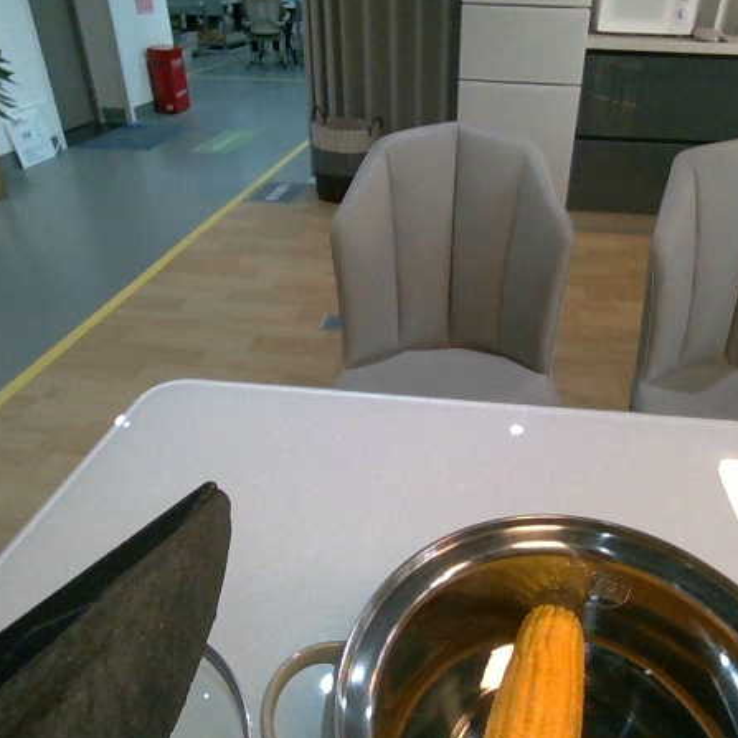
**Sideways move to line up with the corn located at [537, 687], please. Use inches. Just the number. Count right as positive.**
+1.7

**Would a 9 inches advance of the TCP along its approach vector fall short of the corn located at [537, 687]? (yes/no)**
No

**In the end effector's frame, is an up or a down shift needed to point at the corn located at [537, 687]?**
down

